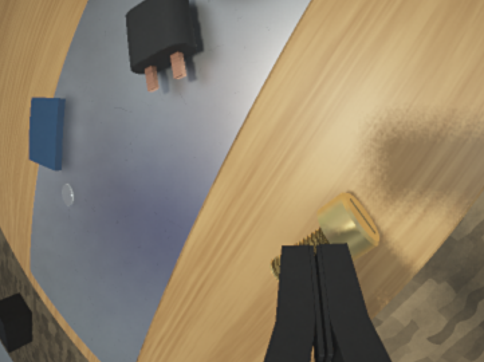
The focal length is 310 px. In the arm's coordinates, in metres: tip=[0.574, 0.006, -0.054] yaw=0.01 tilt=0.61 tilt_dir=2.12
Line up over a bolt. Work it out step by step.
Bolt: at (339, 228)
Where the gripper would land if lowered straight down: (329, 236)
Error right in the picture ~ 0.005 m
Error up in the picture ~ 0.004 m
Picture right, in the arm's axes = (cos(yaw), sin(yaw)) = (cos(0.01), sin(0.01)) = (1.000, 0.010)
Picture up, in the arm's axes = (-sin(yaw), cos(yaw)) = (-0.010, 1.000)
Move = error right * picture right + error up * picture up = 0.005 * (1.000, 0.010) + 0.004 * (-0.010, 1.000) = (0.005, 0.004) m
Goal = tip + move = (0.574, 0.006) + (0.005, 0.004) = (0.579, 0.010) m
Length of the move = sqrt(0.005**2 + 0.004**2) = 0.006 m
Lined up to begin with (within 0.02 m)? 0.006 < 0.02, so yes
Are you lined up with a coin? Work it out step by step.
Coin: at (67, 195)
Where the gripper would land if lowered straight down: (329, 236)
Error right in the picture ~ -0.240 m
Error up in the picture ~ 0.003 m
Picture right, in the arm's axes = (cos(yaw), sin(yaw)) = (cos(0.01), sin(0.01)) = (1.000, 0.010)
Picture up, in the arm's axes = (-sin(yaw), cos(yaw)) = (-0.010, 1.000)
Move = error right * picture right + error up * picture up = -0.240 * (1.000, 0.010) + 0.003 * (-0.010, 1.000) = (-0.240, 0.001) m
Goal = tip + move = (0.574, 0.006) + (-0.240, 0.001) = (0.334, 0.007) m
Length of the move = sqrt((-0.240)**2 + 0.001**2) = 0.240 m
Lined up (within 0.02 m)? 0.240 >= 0.02, so no
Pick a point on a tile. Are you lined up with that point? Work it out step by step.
Tile: at (46, 132)
Where the gripper would land if lowered straight down: (329, 236)
Error right in the picture ~ -0.264 m
Error up in the picture ~ 0.064 m
Picture right, in the arm's axes = (cos(yaw), sin(yaw)) = (cos(0.01), sin(0.01)) = (1.000, 0.010)
Picture up, in the arm's axes = (-sin(yaw), cos(yaw)) = (-0.010, 1.000)
Move = error right * picture right + error up * picture up = -0.264 * (1.000, 0.010) + 0.064 * (-0.010, 1.000) = (-0.265, 0.061) m
Goal = tip + move = (0.574, 0.006) + (-0.265, 0.061) = (0.309, 0.067) m
Length of the move = sqrt((-0.265)**2 + 0.061**2) = 0.272 m
Lined up (within 0.02 m)? 0.272 >= 0.02, so no
